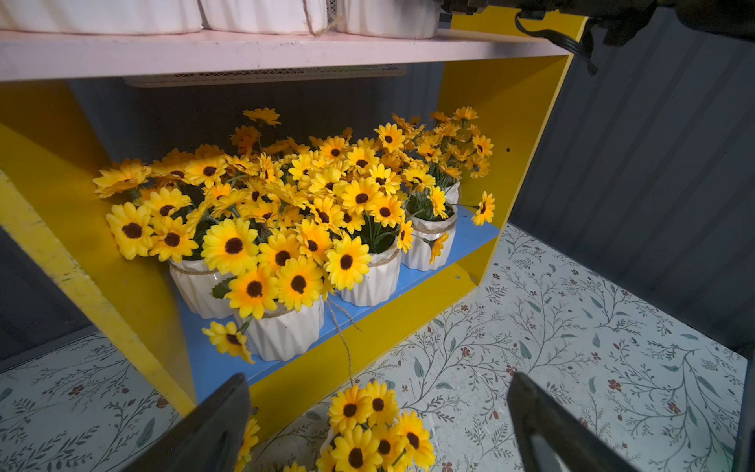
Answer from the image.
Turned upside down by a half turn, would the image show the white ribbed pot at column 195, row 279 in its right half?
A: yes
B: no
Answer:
A
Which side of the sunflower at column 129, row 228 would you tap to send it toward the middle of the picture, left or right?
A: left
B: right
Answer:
A
